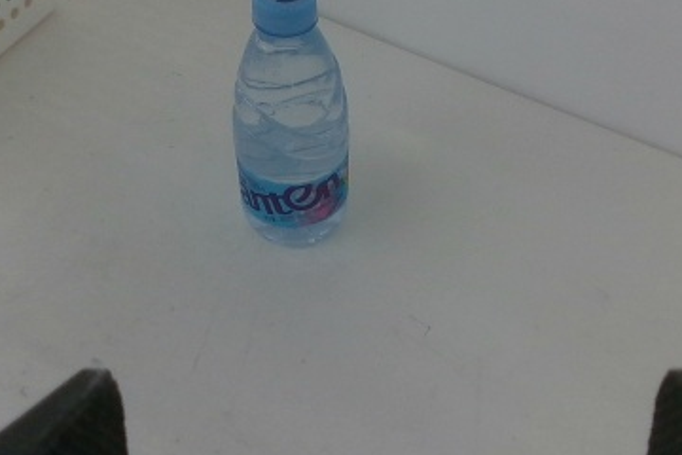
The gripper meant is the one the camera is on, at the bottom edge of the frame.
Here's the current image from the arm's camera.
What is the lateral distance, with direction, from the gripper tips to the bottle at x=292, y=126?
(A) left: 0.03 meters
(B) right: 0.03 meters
(A) left: 0.03 meters
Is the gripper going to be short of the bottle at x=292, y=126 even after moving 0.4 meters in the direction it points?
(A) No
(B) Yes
(A) No
